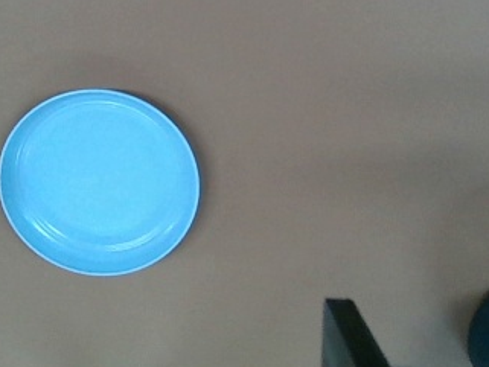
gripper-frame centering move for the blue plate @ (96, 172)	Left 8 cm and down 7 cm
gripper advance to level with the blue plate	43 cm
